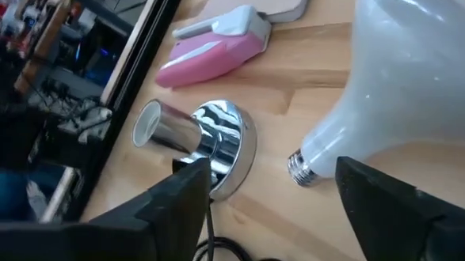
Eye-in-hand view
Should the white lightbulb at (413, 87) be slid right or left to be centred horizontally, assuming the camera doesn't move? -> left
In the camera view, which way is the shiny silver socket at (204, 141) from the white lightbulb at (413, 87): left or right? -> left
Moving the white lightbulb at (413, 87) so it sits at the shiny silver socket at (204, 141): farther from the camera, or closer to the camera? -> farther
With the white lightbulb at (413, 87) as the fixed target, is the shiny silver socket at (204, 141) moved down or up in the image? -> up
